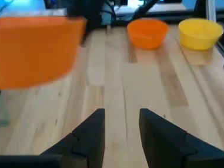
left or right the lifted bowl at pixel (10, 39):
left
fingertips to the lifted bowl at pixel (10, 39) along approach axis:
1.5 centimetres
